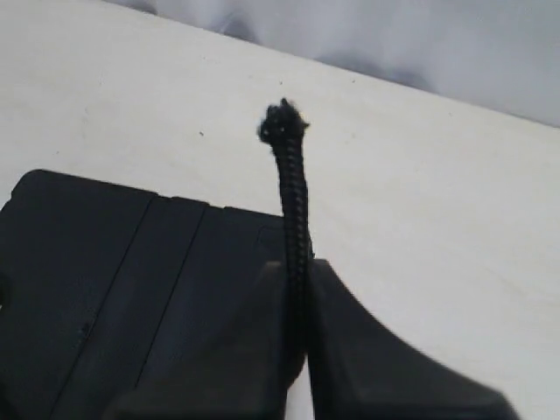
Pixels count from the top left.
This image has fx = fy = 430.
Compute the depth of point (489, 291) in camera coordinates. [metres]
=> about 0.322 metres
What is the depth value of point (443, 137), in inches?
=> about 15.9 inches
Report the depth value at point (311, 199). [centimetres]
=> about 37.0 centimetres
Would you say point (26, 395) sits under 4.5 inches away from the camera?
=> no
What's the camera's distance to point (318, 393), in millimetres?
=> about 93 millimetres
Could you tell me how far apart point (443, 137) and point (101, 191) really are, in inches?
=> about 11.8 inches
